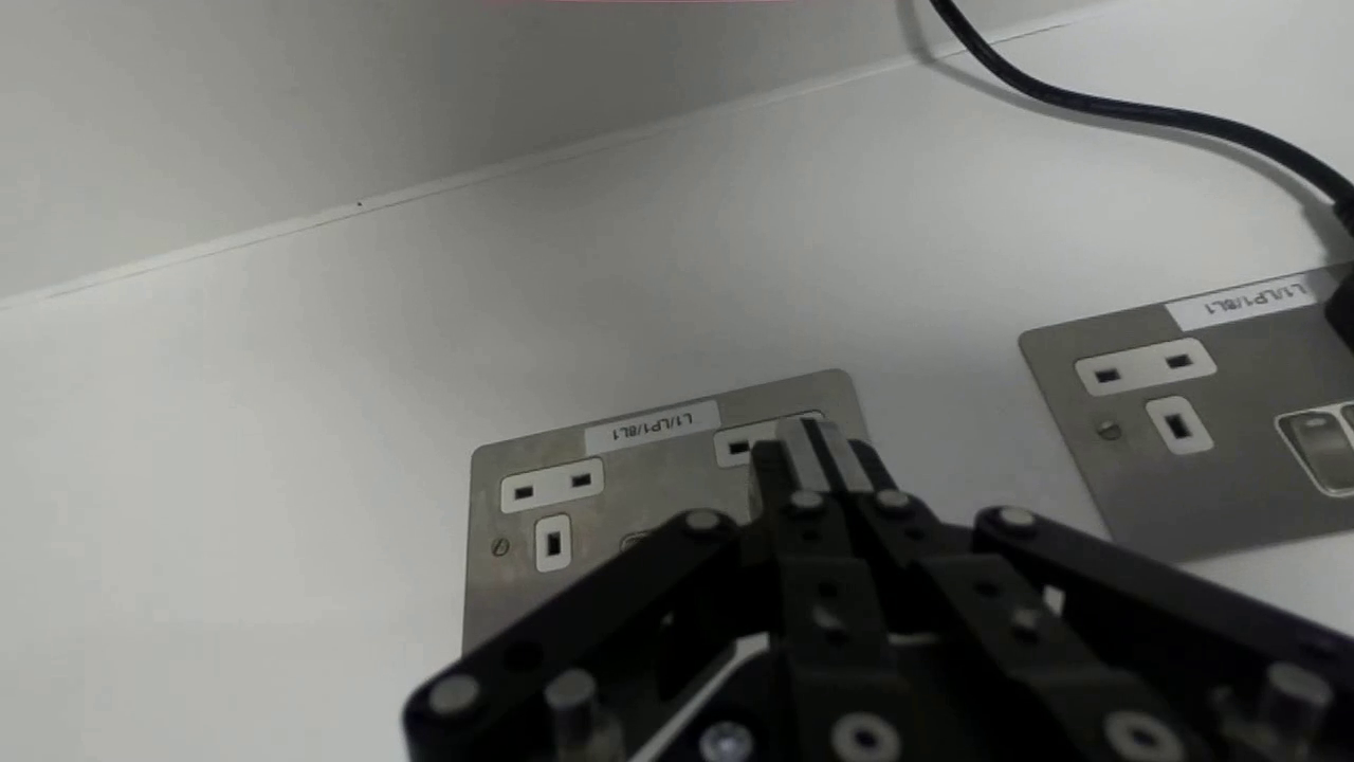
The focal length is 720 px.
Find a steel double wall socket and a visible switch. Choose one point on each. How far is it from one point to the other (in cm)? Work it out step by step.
Steel double wall socket: at (661, 472), depth: about 25.6 cm
Visible switch: at (1323, 450), depth: about 21.1 cm
Offset in the image plane: about 19.3 cm
Depth offset = 25.6 - 21.1 = 4.5 cm
Total distance = sqrt(offset in the image plane^2 + depth offset^2) = sqrt(19.3^2 + 4.5^2) = 19.8 cm
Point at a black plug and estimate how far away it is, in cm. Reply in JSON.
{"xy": [1340, 306], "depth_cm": 22.7}
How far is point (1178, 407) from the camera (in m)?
0.227
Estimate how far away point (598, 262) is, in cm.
32.0
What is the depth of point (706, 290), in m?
0.298
